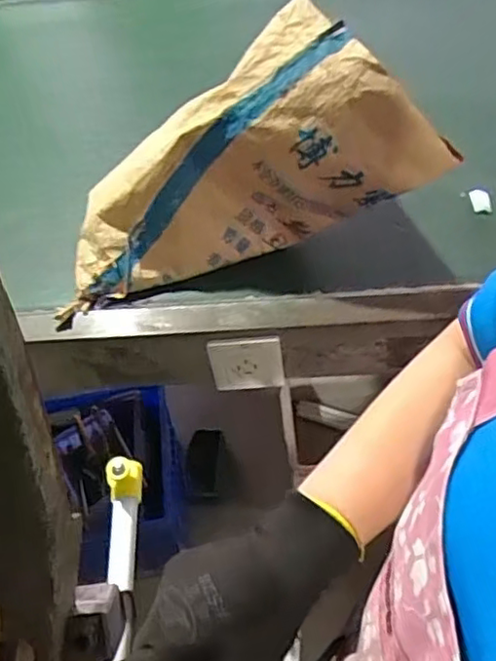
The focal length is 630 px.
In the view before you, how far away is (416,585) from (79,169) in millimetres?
1022

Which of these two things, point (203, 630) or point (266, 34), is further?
point (266, 34)

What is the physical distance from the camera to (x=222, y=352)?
2.519 feet

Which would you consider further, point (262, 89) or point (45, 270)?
point (45, 270)

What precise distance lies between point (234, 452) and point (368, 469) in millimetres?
1425

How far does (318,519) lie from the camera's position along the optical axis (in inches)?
14.39

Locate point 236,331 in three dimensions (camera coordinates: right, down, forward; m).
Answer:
(-0.014, 0.002, 0.755)

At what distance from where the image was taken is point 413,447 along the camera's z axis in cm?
38.1

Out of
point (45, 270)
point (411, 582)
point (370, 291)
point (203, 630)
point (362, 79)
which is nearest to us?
point (411, 582)

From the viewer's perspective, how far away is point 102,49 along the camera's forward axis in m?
1.352

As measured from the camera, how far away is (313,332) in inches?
29.64

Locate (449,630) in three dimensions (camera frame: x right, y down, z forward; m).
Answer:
(0.070, 0.103, 0.210)

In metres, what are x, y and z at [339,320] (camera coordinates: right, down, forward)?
(0.109, -0.012, 0.746)

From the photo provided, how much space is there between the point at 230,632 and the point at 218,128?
0.581 meters

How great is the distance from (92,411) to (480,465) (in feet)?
4.094

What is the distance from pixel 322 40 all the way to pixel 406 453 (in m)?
0.516

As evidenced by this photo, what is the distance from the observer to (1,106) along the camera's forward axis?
3.824 ft

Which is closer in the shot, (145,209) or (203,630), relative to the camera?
(203,630)

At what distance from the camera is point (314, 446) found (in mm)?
1745

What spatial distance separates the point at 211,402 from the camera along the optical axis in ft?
5.547

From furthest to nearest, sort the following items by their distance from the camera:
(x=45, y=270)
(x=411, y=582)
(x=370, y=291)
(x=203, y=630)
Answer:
1. (x=45, y=270)
2. (x=370, y=291)
3. (x=203, y=630)
4. (x=411, y=582)

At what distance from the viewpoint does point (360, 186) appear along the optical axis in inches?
29.22

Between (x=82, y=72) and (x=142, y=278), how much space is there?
65.8 cm
